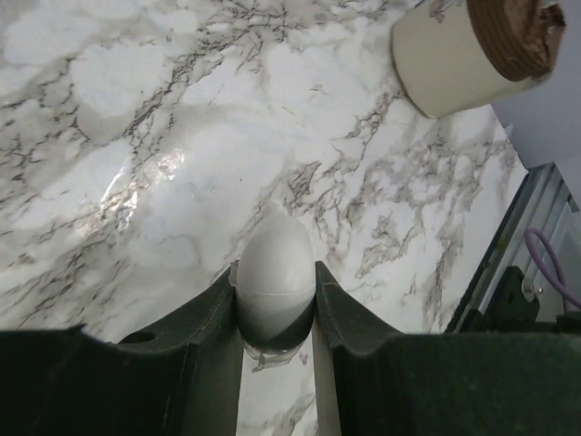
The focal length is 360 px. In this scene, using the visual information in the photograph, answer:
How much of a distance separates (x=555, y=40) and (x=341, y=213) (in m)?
0.244

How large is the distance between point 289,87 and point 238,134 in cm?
6.7

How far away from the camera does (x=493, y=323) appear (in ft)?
1.271

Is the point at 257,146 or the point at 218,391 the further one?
the point at 257,146

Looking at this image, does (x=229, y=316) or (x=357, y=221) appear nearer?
(x=229, y=316)

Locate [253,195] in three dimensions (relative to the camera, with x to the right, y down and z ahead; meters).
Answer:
(-0.026, -0.016, 0.264)

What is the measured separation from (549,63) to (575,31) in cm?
17.3

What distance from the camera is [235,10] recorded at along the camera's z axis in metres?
0.282

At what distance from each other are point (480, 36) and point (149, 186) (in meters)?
0.285

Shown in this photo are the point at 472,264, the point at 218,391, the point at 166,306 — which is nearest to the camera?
the point at 218,391

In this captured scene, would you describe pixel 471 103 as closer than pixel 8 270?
No

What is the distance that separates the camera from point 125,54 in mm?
232

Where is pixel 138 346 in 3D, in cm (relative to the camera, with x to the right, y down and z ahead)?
(-2.7, 2.3, 6.5)

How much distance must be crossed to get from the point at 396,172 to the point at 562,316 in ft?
0.658

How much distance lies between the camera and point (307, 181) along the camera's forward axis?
0.291 metres

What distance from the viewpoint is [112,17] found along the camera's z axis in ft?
0.759

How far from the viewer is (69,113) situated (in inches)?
8.21

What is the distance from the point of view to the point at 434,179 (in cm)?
38.1

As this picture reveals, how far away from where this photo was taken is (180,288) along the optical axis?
22.5cm

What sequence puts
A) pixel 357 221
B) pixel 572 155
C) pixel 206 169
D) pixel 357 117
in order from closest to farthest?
pixel 206 169 < pixel 357 221 < pixel 357 117 < pixel 572 155

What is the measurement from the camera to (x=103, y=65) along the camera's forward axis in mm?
223

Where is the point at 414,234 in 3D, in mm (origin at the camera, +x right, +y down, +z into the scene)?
(120, 16, 349)

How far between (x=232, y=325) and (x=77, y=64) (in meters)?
0.196
